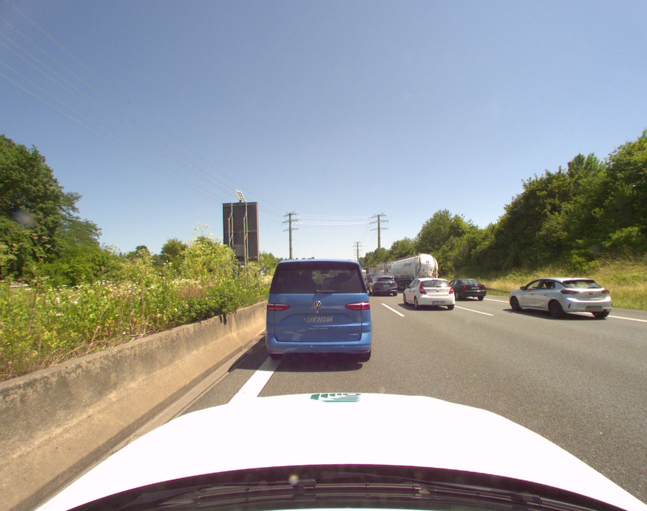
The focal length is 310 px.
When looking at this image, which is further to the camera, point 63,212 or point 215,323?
point 63,212

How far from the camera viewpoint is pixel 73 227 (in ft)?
189

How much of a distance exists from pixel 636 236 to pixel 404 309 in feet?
66.4

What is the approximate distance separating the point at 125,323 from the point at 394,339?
18.3 ft

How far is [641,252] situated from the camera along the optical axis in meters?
20.7

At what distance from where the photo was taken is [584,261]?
2386cm

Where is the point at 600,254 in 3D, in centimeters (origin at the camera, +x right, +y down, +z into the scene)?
(2152, -2, 2360)

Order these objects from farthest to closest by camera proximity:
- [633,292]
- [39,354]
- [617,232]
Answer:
1. [617,232]
2. [633,292]
3. [39,354]

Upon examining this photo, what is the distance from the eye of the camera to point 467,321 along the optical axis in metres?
10.1

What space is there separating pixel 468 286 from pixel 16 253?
20089mm

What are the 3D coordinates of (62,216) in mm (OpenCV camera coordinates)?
(-40200, -5872, 49543)

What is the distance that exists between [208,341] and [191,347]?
0.56 metres

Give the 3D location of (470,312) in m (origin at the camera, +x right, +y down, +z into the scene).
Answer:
(6.15, 2.37, 12.71)

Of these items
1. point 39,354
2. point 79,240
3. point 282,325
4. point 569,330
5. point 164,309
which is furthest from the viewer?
point 79,240

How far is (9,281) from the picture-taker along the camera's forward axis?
2788 millimetres

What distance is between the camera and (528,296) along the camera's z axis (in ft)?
40.7

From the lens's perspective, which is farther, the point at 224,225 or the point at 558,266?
the point at 558,266

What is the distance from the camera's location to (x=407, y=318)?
1114 centimetres

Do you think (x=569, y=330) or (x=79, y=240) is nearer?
(x=569, y=330)

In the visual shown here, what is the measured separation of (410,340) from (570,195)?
3538 centimetres

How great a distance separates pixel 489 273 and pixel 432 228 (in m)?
28.6

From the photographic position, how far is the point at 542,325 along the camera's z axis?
9010 mm

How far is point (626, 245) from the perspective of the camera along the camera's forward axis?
21.7 metres
